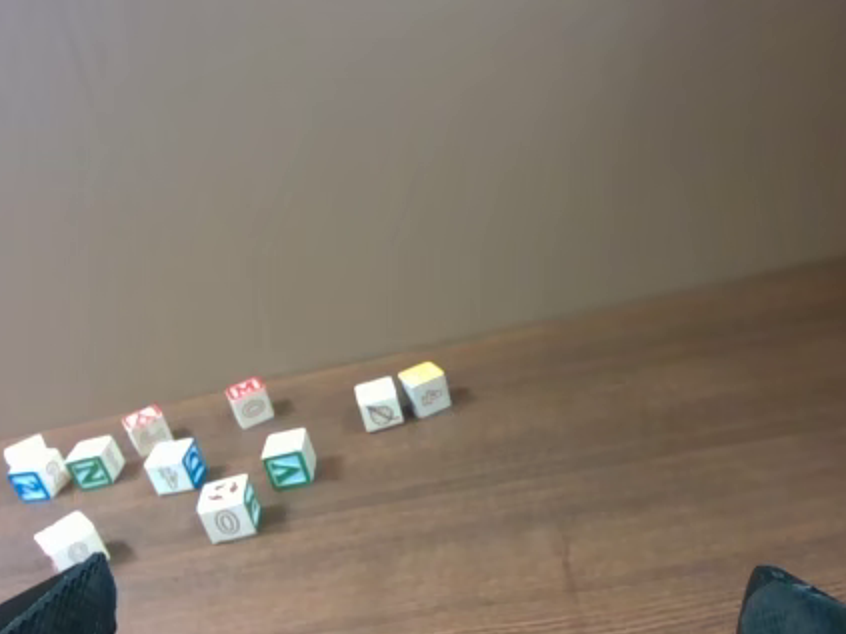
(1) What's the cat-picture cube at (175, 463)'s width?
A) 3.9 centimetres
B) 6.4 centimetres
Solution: A
